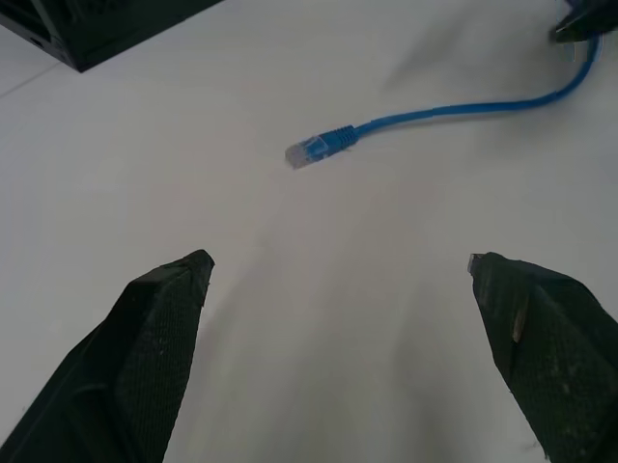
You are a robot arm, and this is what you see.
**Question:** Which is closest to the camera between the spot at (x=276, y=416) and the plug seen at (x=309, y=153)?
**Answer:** The spot at (x=276, y=416).

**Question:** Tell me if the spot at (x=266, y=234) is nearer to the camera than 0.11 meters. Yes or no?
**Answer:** No.

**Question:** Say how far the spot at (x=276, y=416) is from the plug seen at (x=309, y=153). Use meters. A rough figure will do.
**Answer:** 0.13 meters.

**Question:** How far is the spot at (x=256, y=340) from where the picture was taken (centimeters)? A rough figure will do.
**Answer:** 14 centimeters.

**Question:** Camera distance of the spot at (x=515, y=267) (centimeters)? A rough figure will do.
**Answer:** 8 centimeters.

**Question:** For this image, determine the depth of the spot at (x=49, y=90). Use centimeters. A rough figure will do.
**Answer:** 26 centimeters.

